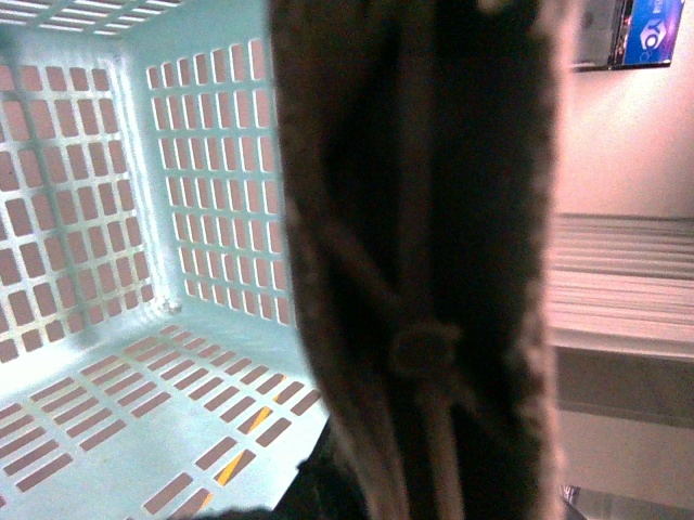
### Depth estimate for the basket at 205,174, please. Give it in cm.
roughly 28.9 cm

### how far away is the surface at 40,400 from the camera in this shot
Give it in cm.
roughly 26.4 cm

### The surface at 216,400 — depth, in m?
roughly 0.259 m

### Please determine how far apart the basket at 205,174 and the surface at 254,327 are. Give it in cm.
roughly 11.2 cm

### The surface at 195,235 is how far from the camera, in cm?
roughly 31.1 cm

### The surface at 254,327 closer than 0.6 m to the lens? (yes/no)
yes

